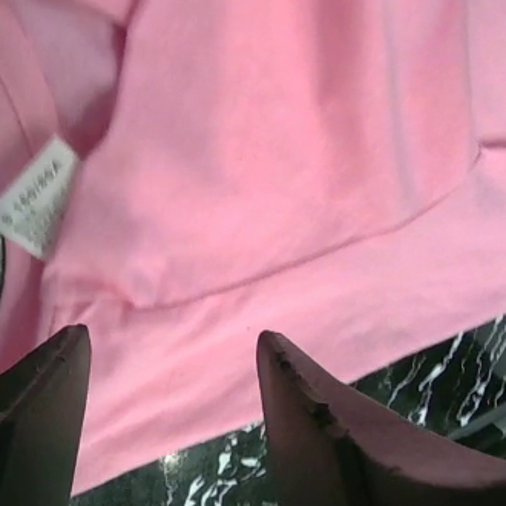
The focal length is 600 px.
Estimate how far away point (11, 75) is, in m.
0.150
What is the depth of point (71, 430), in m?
0.126
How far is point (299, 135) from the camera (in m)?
0.207
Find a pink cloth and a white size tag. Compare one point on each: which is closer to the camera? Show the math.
Pink cloth: pixel (367, 117), depth: about 21.8 cm
White size tag: pixel (26, 213), depth: about 16.6 cm
Comparison: 16.6 < 21.8
Closer to the camera: white size tag
